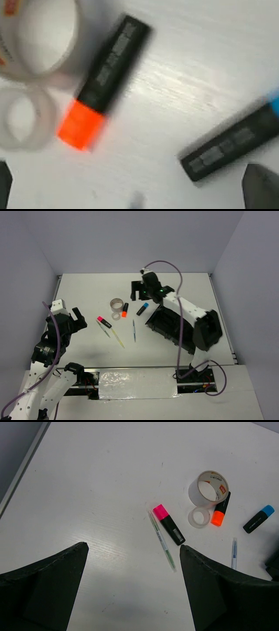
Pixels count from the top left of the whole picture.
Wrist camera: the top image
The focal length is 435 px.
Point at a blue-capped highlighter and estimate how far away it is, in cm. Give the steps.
Pixel: (254, 128)
Opposite edges: (244, 111), (264, 144)
Size in the image = sqrt((264 - 244)**2 + (144 - 111)**2) = 39 px
Real size ~ 2.5 cm
Distance from the camera = focal length * real size / size in the image = 435 * 2.5 / 39 = 27.9 cm
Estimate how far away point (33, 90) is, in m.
0.347
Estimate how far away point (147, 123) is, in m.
0.320
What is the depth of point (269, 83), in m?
0.294
